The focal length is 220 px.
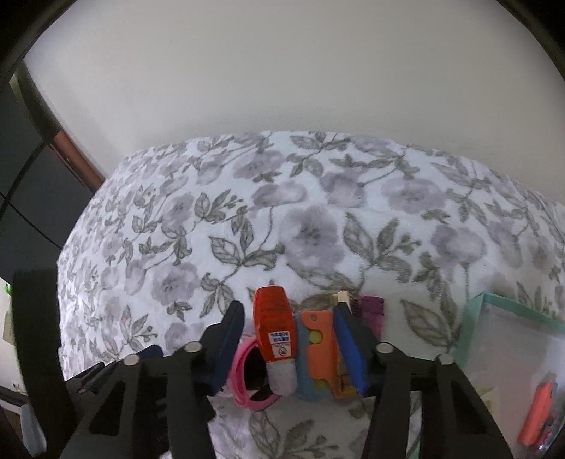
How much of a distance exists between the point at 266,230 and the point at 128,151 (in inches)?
29.51

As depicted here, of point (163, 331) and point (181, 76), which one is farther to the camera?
point (181, 76)

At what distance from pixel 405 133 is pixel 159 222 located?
386mm

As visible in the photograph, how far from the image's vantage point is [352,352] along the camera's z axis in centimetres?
8.0

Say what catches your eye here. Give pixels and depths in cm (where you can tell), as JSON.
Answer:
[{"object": "orange block", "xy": [537, 413]}, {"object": "red-and-white tube", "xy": [275, 335], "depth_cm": 12.8}, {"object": "floral bedspread", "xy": [318, 226], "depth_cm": 20.9}]

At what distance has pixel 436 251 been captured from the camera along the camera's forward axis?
0.168m

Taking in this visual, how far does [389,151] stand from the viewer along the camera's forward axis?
24.3 cm

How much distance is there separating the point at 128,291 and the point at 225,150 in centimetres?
27.0

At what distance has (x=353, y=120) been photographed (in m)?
0.272

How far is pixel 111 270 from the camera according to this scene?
0.875 ft

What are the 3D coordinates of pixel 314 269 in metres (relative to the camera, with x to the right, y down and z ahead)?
(0.026, 0.019, 0.192)

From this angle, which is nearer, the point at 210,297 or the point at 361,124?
the point at 210,297

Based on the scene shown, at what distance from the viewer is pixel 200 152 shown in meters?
0.356

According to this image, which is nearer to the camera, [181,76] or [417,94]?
[417,94]

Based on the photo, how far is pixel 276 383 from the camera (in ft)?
0.383

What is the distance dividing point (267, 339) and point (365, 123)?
12.05 inches

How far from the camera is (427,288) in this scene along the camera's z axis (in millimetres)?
157

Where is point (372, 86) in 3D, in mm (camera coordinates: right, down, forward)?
(115, -218, 215)
